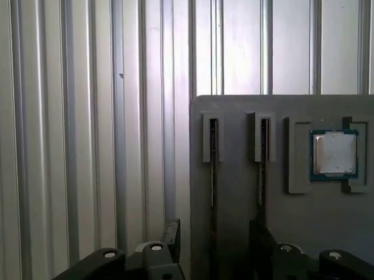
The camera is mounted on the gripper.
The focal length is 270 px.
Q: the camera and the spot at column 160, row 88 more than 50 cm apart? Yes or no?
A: no
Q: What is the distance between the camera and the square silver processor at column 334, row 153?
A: 19.2 cm, roughly.
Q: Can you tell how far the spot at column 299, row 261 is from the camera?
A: Estimated at 9.5 cm.
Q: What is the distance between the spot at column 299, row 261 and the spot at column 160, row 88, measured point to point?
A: Around 15.9 cm.
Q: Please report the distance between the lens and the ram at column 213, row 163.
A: 20.7 cm.
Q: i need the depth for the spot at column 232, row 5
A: The depth is 21.0 cm.
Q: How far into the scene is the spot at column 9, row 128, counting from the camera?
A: Roughly 21.8 cm from the viewpoint.
